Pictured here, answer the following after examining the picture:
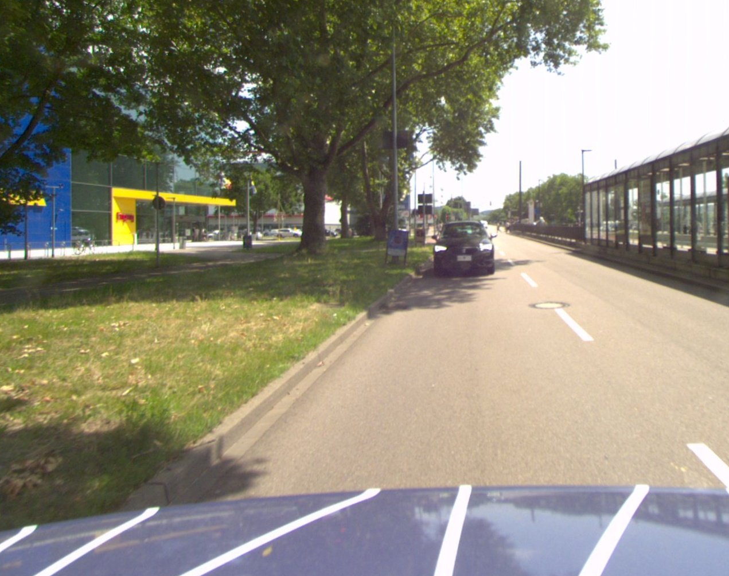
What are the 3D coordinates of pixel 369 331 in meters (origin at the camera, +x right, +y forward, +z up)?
(0.17, 8.56, -0.68)

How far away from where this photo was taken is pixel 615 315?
8.25 meters

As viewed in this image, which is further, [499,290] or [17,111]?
[17,111]

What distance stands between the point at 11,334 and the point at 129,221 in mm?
48441

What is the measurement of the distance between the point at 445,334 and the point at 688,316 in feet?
12.8

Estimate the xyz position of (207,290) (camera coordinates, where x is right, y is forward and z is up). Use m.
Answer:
(-3.29, 12.64, 0.03)

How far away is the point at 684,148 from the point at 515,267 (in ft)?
23.6

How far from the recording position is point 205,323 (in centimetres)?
874

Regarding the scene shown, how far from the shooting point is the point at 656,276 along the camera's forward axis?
12.3 m

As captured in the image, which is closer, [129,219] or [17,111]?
[17,111]

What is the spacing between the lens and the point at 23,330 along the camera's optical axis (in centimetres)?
843

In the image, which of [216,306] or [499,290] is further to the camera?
[499,290]

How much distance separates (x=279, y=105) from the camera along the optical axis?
20090 millimetres

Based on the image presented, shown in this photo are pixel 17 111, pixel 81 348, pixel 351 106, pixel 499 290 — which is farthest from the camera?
pixel 17 111

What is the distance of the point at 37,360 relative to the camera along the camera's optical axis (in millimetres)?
6675

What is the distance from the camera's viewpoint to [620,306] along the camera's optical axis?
29.2 feet

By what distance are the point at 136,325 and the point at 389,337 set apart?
12.5 ft

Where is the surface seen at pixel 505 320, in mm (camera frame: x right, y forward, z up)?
(2386, 8469, -546)

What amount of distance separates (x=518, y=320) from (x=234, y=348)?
14.1ft

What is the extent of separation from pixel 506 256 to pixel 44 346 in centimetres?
1936

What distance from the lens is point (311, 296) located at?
1118 cm

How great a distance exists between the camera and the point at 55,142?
2901 cm

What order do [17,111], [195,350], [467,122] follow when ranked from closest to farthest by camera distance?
[195,350] < [17,111] < [467,122]
